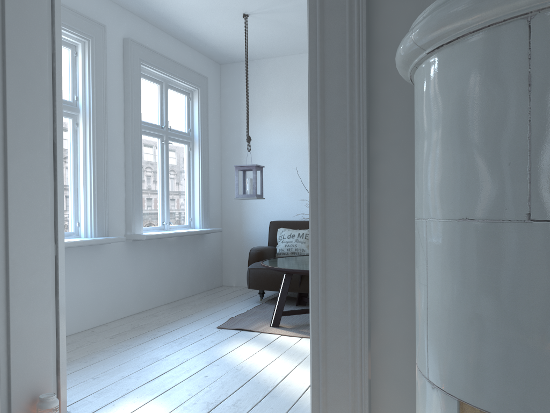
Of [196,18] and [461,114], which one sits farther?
[196,18]

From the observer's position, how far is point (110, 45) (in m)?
4.17

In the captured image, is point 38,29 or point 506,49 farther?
point 38,29

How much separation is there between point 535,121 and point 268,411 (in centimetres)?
195

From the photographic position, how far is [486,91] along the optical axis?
0.78 m

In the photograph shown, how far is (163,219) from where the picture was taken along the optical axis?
4981mm

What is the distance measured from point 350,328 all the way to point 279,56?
4916 mm

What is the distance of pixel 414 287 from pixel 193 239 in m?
4.28

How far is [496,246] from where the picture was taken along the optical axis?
2.52ft

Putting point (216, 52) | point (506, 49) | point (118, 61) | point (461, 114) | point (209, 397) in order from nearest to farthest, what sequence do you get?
1. point (506, 49)
2. point (461, 114)
3. point (209, 397)
4. point (118, 61)
5. point (216, 52)

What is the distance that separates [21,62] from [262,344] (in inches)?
91.6

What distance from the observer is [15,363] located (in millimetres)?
1972

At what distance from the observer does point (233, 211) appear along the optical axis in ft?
19.7

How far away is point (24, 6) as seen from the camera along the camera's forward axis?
6.63 feet

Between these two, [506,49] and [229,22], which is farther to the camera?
[229,22]

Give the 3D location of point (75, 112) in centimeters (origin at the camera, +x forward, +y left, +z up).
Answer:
(383, 160, 82)

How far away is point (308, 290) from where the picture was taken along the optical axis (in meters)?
4.63

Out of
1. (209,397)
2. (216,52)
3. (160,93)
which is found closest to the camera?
(209,397)

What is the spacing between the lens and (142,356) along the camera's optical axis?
3.16 m

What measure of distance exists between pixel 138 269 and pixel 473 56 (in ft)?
13.6

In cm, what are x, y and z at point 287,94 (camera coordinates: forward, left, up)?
(572, -15, 145)

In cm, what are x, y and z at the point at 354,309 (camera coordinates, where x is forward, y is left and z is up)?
(138, -23, -27)

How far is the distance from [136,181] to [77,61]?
113cm
